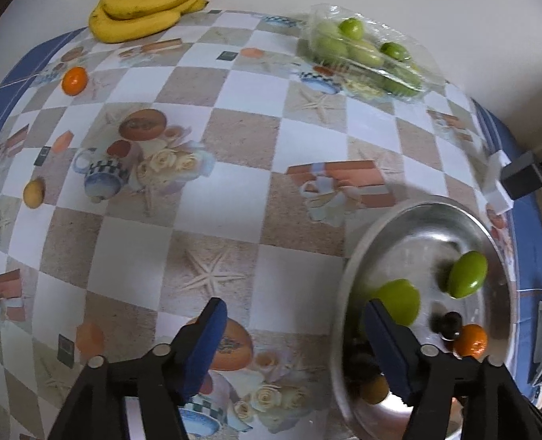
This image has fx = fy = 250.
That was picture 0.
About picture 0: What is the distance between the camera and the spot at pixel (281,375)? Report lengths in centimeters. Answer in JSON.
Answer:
{"answer_cm": 14.7}
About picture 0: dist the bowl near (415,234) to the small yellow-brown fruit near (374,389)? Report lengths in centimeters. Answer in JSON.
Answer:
{"answer_cm": 13.9}
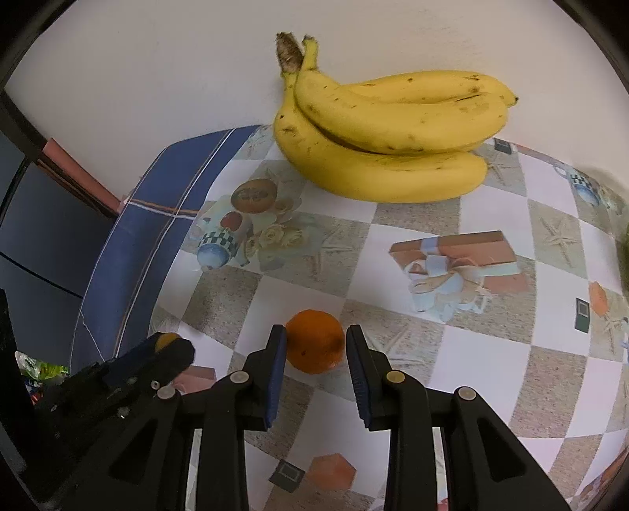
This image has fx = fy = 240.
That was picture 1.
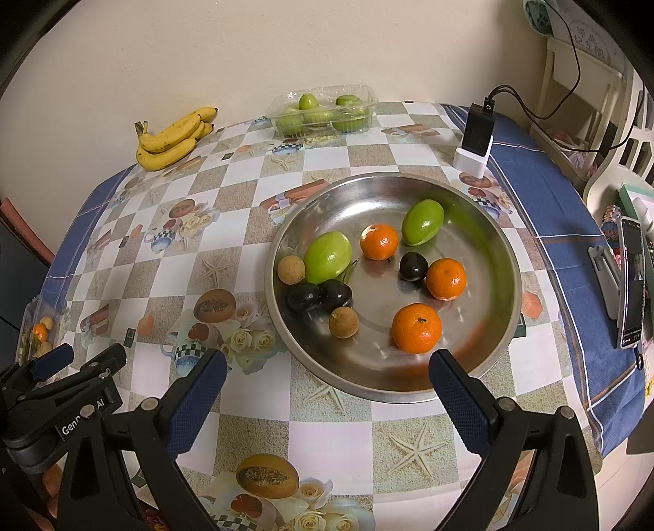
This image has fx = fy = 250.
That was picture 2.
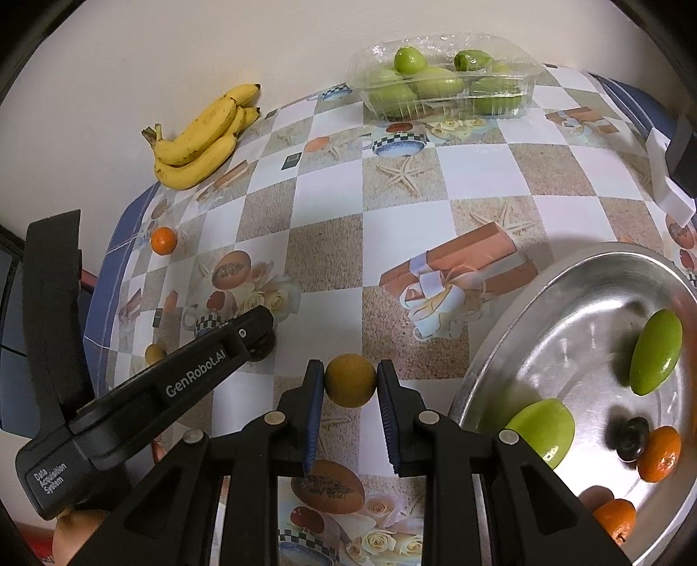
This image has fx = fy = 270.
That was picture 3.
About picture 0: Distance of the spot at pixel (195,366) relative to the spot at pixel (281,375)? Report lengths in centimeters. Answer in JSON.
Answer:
{"answer_cm": 10.2}
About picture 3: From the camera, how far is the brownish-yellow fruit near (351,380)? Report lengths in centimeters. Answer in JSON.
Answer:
{"answer_cm": 11.4}
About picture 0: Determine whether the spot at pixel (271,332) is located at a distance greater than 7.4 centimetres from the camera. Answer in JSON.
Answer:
{"answer": true}
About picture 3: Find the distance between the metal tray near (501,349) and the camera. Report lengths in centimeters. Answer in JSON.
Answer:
{"answer_cm": 11.0}
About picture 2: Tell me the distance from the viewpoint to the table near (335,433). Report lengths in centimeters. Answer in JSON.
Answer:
{"answer_cm": 17.0}
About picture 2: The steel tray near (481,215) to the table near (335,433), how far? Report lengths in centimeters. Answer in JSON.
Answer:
{"answer_cm": 24.7}
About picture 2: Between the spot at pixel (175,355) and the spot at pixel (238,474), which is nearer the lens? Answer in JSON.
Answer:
{"answer": "spot at pixel (238,474)"}
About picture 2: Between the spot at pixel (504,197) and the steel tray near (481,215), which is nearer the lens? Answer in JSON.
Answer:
{"answer": "steel tray near (481,215)"}
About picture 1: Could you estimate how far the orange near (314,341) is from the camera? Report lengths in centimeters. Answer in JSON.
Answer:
{"answer_cm": 12.3}
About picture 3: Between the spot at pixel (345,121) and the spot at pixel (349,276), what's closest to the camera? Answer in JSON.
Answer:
{"answer": "spot at pixel (349,276)"}
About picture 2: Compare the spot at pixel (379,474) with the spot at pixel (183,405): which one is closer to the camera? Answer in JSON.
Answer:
{"answer": "spot at pixel (183,405)"}
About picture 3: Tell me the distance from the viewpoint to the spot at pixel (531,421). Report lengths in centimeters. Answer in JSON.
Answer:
{"answer_cm": 9.3}
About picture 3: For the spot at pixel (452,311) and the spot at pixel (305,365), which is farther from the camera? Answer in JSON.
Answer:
{"answer": "spot at pixel (305,365)"}
